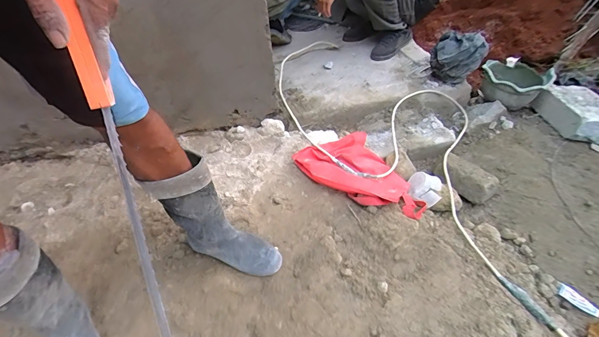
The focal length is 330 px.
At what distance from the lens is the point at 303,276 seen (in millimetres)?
825

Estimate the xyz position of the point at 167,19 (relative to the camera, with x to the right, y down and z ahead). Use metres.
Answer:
(-0.369, -0.415, 0.935)

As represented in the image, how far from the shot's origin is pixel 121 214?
3.106 feet

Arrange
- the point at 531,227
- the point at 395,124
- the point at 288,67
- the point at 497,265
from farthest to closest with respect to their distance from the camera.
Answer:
the point at 288,67 > the point at 395,124 > the point at 531,227 > the point at 497,265

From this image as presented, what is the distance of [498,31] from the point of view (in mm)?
1763

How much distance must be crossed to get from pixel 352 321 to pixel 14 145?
1.111m

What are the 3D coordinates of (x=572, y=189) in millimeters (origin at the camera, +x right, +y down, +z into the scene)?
(853, 67, 1046)

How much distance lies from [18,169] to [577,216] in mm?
1709

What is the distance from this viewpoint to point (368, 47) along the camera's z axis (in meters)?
1.711

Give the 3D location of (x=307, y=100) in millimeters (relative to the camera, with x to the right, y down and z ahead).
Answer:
(32, -267, 1315)

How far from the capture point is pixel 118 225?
927 mm

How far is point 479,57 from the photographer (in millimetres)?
1242

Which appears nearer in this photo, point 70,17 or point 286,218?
point 70,17

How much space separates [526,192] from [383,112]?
554 mm

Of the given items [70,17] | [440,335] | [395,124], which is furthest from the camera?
[395,124]

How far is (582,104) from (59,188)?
1.817m

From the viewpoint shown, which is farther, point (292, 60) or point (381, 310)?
point (292, 60)

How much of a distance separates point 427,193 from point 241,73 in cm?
69.9

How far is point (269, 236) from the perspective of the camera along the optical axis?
91.6 cm

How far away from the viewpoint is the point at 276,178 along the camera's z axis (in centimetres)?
108.2

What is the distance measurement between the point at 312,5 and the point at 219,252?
76.10 inches

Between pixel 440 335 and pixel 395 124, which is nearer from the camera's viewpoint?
pixel 440 335

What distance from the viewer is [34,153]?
1071mm
